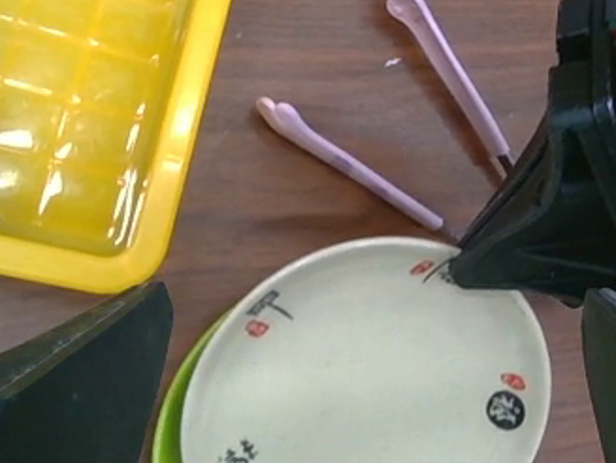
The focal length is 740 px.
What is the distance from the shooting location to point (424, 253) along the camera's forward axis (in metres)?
0.29

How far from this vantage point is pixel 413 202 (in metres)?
0.33

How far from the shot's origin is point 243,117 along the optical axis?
1.080 ft

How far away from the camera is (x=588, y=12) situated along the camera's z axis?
0.20m

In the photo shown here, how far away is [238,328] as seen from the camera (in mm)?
288

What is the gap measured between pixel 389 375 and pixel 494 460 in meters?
0.06

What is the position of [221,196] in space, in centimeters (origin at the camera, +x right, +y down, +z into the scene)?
(-3.6, -1.5, 32.5)

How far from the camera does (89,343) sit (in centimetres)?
11.7

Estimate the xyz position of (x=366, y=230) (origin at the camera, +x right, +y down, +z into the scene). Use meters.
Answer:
(0.027, -0.001, 0.338)

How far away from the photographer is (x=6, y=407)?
0.312 ft

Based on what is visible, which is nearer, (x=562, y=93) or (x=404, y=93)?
(x=562, y=93)

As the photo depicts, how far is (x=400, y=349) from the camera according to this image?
310mm

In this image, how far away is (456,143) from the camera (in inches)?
13.83

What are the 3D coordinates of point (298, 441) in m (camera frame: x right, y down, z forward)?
(-0.003, 0.086, 0.311)

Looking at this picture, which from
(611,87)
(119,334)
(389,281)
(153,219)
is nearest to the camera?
(119,334)

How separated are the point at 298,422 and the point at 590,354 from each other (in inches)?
7.47

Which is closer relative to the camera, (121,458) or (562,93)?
(121,458)

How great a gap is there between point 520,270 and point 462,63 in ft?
0.45

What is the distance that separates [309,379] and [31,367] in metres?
0.21

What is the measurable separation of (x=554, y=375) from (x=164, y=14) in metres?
0.25

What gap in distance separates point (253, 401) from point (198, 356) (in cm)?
3.0

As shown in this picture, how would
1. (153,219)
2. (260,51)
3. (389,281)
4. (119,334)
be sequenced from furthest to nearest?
1. (260,51)
2. (389,281)
3. (153,219)
4. (119,334)
